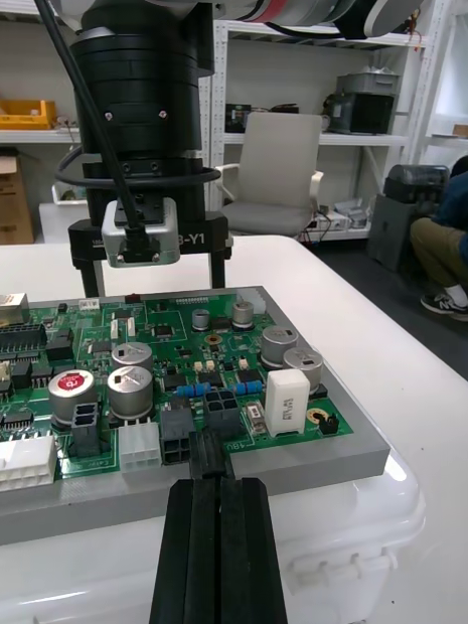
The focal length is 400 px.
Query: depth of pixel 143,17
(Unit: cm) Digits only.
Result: 21.3
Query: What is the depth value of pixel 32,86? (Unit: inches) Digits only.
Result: 96.3
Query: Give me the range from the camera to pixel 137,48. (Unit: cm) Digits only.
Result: 21.7
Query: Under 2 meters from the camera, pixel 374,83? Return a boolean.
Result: false
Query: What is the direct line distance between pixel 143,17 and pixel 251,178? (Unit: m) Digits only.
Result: 2.209
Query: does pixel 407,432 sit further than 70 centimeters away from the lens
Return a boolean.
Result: false
